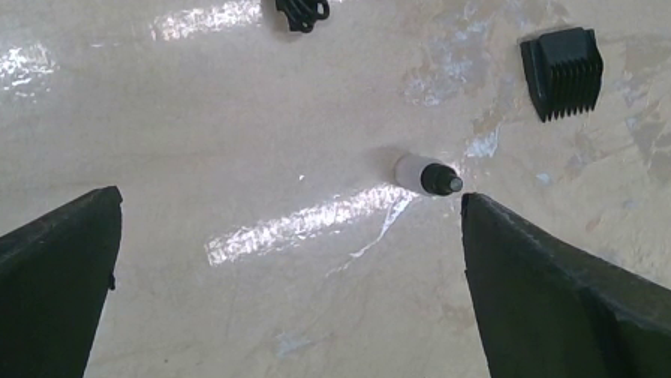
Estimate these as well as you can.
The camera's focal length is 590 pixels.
which way must the square comb guard travel sideways to end up centred in the photo?

left

i want the square comb guard located at x=562, y=74 where the black cap located at x=426, y=176 is. how far left/right, up/down and forward/back in camera terms? [centimeters] Use signs: + is left and up and forward.

9.1, -5.6, -4.8

